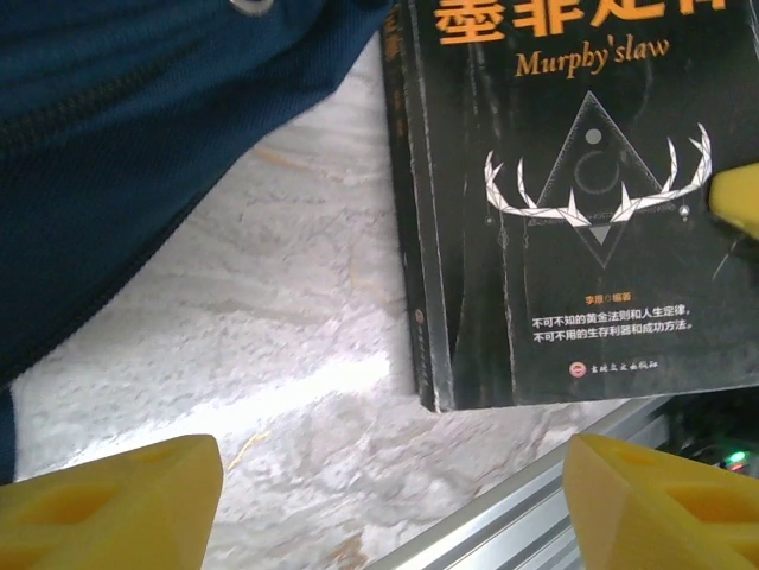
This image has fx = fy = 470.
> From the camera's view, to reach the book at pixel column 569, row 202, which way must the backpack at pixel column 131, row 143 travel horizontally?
right
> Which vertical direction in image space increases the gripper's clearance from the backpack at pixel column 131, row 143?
down
